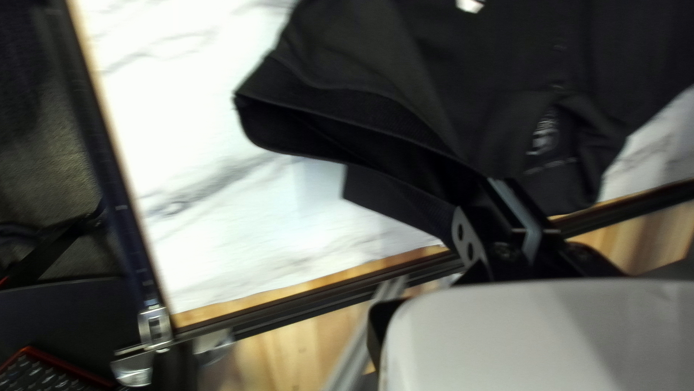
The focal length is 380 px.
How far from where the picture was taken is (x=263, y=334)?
40.1 cm

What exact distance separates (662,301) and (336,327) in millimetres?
387

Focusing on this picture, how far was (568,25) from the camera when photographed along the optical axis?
0.357 m

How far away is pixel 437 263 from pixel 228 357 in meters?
0.248

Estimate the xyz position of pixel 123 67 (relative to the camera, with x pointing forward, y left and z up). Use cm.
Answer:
(25.8, 14.4, 8.8)

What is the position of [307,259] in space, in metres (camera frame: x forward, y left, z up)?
(0.374, 0.028, -0.061)

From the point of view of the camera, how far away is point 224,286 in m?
0.355

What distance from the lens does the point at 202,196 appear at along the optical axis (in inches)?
12.31

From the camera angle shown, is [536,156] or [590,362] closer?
[590,362]

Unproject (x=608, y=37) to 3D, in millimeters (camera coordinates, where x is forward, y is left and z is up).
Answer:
(374, -268, 158)

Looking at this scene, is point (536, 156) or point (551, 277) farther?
point (536, 156)

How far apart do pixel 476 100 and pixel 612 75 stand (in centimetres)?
15.8

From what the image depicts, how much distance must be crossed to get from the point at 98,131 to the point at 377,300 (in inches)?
11.03

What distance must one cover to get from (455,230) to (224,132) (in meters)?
0.207

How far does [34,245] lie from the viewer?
42.48 inches

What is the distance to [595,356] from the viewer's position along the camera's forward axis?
65 mm

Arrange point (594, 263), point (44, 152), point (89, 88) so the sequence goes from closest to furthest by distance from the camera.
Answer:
point (594, 263), point (89, 88), point (44, 152)

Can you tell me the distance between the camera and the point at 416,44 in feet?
1.028

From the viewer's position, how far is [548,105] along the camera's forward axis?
1.226 feet

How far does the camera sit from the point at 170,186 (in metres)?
0.301

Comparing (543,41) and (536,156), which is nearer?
(543,41)

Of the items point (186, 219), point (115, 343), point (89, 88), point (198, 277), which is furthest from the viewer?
point (115, 343)

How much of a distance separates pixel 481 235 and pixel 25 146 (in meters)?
1.267
